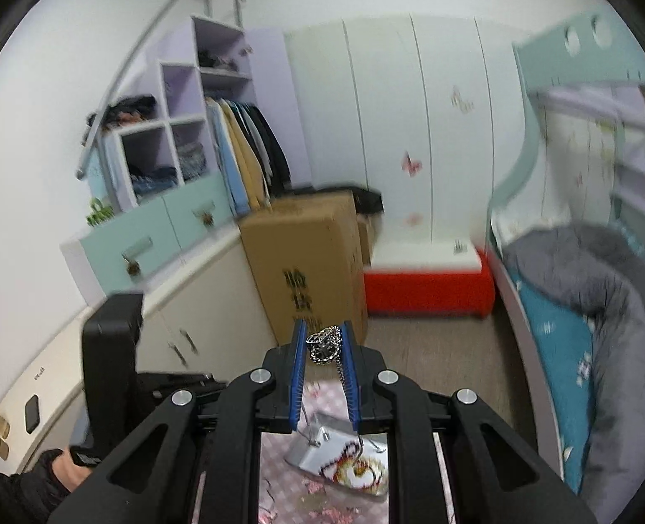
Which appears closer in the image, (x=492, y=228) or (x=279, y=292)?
(x=279, y=292)

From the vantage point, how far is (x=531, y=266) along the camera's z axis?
0.92m

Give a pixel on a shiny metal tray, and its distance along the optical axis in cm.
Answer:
(323,451), 31.4 cm

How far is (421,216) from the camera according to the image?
1.49 metres

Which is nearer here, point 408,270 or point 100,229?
point 100,229

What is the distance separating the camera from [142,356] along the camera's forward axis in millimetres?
612

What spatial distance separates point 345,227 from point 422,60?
3.555 feet

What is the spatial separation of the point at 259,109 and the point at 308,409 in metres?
1.55

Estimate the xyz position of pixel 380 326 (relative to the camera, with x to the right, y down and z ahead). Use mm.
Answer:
(353, 390, 1505)

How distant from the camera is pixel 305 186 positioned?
153.3 centimetres

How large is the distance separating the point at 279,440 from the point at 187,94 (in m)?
1.36

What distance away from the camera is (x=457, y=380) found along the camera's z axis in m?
1.05

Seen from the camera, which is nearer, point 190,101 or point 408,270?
point 190,101

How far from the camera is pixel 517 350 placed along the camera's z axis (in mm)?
1063

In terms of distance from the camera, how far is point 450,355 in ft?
3.91

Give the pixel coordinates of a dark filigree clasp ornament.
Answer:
(323, 345)

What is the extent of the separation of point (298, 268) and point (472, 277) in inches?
35.67

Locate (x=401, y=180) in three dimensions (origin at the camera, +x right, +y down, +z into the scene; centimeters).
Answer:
(46.5, -48.3, 142.6)

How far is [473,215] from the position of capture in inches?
54.20
